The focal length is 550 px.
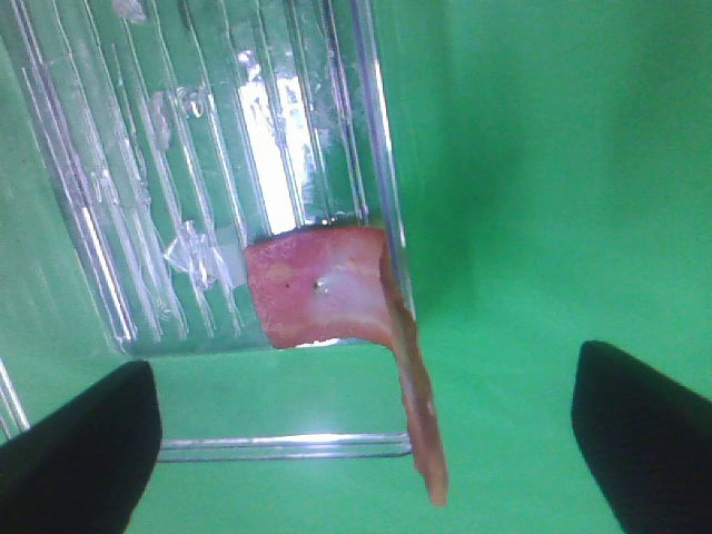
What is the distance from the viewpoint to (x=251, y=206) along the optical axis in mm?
190

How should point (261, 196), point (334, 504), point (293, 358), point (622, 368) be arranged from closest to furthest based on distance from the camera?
1. point (622, 368)
2. point (261, 196)
3. point (293, 358)
4. point (334, 504)

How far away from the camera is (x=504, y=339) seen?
195 millimetres

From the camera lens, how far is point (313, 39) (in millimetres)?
168

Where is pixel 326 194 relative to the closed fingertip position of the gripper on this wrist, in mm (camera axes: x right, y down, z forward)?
(-10, -49, 64)

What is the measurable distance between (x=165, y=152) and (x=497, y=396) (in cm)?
14.5

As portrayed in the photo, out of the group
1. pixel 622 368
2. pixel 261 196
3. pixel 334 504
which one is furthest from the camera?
pixel 334 504

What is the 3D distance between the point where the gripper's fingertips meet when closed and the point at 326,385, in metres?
0.096

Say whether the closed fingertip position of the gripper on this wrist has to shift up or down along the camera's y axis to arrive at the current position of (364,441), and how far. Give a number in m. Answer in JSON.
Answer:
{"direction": "down", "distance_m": 0.045}

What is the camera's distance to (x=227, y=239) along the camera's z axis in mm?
196

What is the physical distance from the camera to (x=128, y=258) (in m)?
0.205

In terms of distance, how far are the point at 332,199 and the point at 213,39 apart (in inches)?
2.42

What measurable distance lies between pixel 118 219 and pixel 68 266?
0.098 feet

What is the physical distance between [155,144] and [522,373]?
15.0 centimetres

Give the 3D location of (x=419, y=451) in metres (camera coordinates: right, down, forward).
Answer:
(0.013, 0.043, 0.119)

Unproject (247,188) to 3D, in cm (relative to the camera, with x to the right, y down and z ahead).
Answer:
(-3.7, -2.0, 18.8)

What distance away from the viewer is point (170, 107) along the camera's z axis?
183 mm

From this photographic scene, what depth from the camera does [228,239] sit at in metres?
0.196

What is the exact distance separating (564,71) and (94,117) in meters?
0.150

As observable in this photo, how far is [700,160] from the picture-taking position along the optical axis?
165 millimetres

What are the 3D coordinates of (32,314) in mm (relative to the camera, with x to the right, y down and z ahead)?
(-127, 27, 221)

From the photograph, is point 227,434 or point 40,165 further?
point 227,434

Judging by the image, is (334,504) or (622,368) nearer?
(622,368)

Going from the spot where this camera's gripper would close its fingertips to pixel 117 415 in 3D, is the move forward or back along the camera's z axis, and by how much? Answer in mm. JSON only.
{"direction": "back", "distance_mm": 19}

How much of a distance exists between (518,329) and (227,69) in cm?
12.9

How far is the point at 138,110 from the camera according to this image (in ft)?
0.606

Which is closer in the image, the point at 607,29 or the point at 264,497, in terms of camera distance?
the point at 607,29
